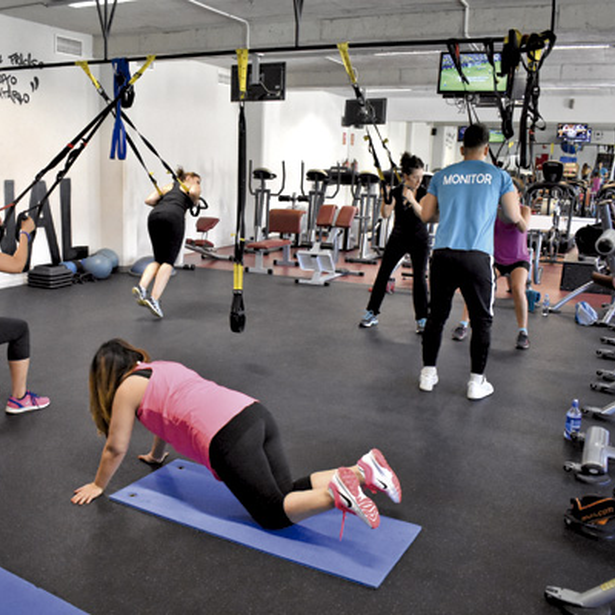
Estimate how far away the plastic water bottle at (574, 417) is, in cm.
316.0
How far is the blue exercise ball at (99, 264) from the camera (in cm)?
726.8
